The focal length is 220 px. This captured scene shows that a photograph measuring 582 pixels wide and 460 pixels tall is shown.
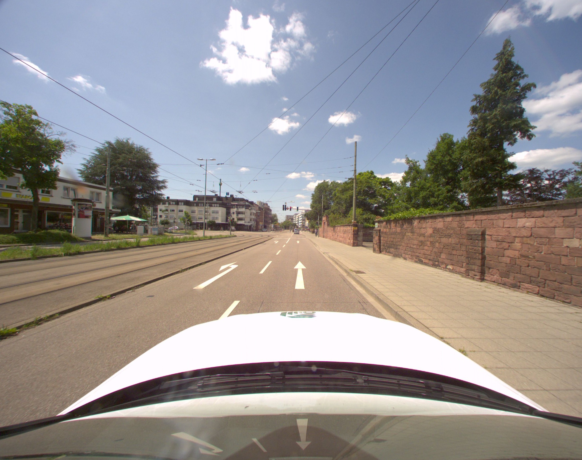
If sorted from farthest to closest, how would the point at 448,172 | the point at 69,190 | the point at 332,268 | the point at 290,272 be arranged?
1. the point at 448,172
2. the point at 69,190
3. the point at 332,268
4. the point at 290,272

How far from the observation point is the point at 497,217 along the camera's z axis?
217 inches

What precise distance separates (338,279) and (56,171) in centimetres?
2523

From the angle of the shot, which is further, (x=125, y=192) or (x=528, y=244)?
(x=125, y=192)

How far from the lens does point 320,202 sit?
5681 cm

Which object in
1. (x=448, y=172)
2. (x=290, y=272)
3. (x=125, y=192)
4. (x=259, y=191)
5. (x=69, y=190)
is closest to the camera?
(x=290, y=272)

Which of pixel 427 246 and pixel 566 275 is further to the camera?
pixel 427 246

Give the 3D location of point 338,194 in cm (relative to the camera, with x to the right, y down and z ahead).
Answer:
(845, -661, 4288)

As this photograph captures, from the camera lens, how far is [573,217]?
3.97m

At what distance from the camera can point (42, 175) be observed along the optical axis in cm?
1729

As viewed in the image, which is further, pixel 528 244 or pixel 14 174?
pixel 14 174

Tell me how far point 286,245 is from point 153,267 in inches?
523

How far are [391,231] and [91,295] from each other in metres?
12.0

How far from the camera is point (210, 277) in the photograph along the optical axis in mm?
7025

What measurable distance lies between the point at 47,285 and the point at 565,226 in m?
11.7

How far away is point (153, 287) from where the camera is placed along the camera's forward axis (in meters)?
5.88

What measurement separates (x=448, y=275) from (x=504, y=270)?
1.44 m

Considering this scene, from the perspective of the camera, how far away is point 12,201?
71.2ft

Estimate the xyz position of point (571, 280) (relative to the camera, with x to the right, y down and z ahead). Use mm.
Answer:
(5052, 939, 3983)

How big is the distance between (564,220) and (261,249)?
1570 centimetres

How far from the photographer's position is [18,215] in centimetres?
2461

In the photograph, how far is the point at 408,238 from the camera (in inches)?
391

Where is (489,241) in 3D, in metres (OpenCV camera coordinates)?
(5.12, 0.34, 5.73)
